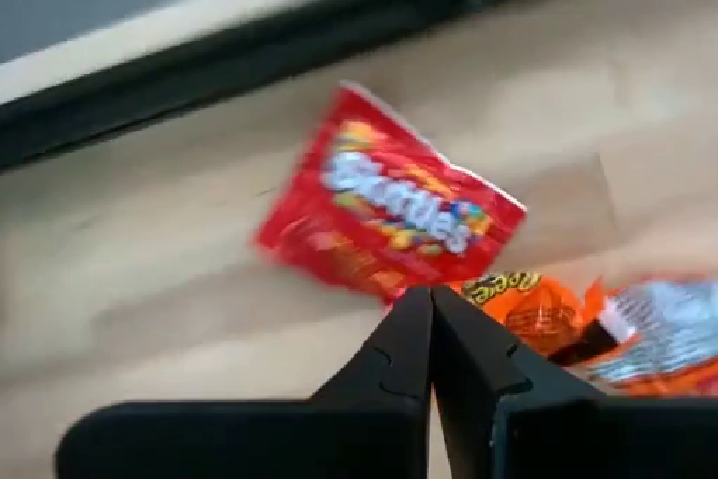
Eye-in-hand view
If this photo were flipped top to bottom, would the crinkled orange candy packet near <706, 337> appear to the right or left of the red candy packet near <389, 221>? Right
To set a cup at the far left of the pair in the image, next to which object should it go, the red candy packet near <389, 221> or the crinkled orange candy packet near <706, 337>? The red candy packet
